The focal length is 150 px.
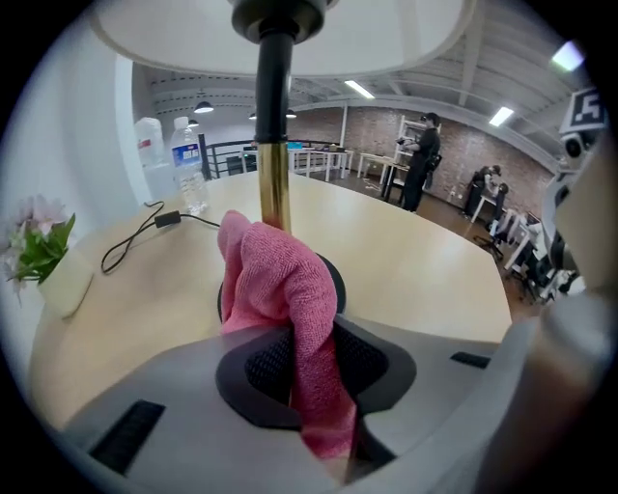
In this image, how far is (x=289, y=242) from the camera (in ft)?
0.318

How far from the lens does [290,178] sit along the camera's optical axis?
587mm

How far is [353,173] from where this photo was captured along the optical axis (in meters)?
4.784

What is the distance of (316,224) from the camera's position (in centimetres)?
29.6

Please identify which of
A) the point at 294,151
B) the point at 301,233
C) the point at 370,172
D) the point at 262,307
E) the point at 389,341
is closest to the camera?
the point at 389,341

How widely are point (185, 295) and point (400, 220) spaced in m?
0.452

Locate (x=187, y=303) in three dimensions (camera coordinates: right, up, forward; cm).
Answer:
(-14.9, -7.4, 13.6)

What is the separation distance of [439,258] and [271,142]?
325 millimetres

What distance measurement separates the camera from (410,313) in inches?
5.68

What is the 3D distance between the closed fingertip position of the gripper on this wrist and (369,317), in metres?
0.071

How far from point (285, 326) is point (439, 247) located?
0.342 metres

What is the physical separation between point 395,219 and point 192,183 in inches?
20.34

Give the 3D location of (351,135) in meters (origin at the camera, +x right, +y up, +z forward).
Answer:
(1.417, 3.831, 4.429)

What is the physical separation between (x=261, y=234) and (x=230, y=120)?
6221mm

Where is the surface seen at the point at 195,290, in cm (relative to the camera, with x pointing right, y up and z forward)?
(-14.8, -6.3, 15.1)

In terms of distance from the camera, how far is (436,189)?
335.9 centimetres

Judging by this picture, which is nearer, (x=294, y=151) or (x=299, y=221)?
(x=299, y=221)

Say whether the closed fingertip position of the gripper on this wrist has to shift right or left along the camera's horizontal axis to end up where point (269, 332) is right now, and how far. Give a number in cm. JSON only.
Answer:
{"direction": "left", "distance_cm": 3.2}

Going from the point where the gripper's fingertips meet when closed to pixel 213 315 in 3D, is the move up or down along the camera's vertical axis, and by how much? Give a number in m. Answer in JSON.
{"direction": "down", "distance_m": 0.027}

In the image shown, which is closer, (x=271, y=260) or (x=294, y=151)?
(x=271, y=260)

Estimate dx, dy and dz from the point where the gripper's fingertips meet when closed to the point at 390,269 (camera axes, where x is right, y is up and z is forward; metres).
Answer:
(0.112, 0.011, 0.092)

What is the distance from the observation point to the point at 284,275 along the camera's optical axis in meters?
0.093

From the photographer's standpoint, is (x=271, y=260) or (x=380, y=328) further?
(x=271, y=260)

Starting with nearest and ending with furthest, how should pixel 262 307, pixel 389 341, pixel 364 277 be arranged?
pixel 389 341
pixel 262 307
pixel 364 277

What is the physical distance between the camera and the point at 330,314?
0.088m

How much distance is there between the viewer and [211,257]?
20.2cm

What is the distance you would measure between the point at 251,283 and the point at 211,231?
230 millimetres
